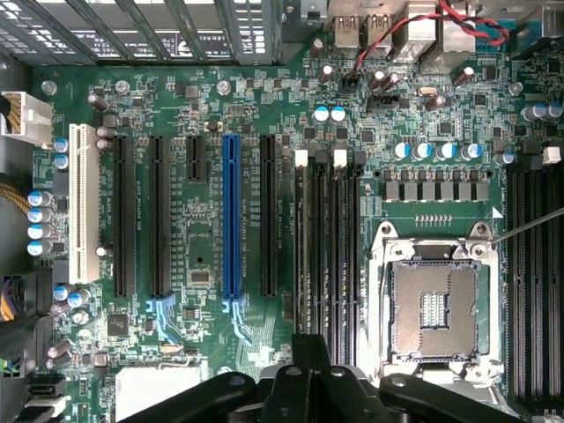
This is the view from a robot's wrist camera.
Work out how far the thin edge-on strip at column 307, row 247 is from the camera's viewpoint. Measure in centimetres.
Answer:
20.0cm
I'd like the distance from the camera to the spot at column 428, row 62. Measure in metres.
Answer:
0.191m
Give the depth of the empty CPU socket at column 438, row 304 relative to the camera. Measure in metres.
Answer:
0.201m
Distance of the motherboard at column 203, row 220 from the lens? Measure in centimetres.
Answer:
20.1cm
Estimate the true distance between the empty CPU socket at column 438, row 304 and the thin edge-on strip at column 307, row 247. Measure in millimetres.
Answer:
84mm
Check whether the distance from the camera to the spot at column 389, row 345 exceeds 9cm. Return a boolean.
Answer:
True
